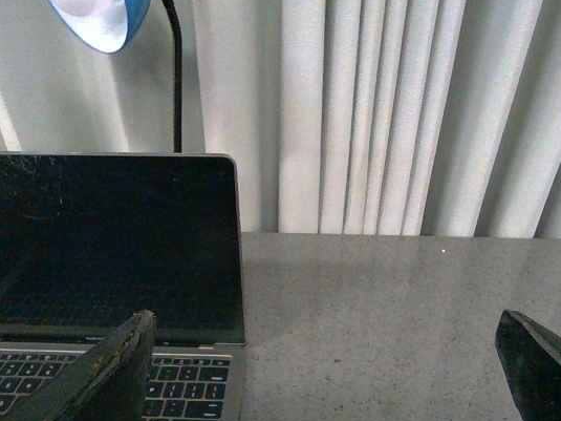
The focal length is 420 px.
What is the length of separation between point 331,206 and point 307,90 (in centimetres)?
17.3

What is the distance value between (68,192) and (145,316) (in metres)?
0.278

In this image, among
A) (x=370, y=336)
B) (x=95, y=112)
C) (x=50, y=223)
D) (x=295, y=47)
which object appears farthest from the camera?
(x=95, y=112)

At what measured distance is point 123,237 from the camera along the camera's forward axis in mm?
355

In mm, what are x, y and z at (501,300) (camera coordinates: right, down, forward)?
(267, 109, 493)

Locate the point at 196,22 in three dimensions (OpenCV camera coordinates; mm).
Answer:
(-98, -219, 497)

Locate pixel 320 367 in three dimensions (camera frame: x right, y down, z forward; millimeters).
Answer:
(39, 155, 403)

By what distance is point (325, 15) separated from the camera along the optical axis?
18.61 inches

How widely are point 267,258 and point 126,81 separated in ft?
0.958

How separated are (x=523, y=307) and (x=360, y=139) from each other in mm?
284

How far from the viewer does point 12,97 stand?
1.770 feet

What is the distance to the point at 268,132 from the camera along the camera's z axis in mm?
584

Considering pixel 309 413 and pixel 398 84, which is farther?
pixel 398 84

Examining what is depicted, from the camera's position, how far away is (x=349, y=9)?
1.522ft

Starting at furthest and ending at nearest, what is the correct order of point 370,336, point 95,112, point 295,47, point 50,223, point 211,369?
1. point 95,112
2. point 295,47
3. point 370,336
4. point 211,369
5. point 50,223

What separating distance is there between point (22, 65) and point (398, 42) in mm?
463

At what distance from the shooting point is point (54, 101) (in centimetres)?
57.5

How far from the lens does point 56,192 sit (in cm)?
33.2

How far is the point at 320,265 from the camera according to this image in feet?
1.835

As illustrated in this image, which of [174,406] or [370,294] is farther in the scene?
[370,294]

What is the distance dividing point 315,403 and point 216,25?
420 mm

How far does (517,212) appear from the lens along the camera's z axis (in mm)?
608

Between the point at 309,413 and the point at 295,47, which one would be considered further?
the point at 295,47
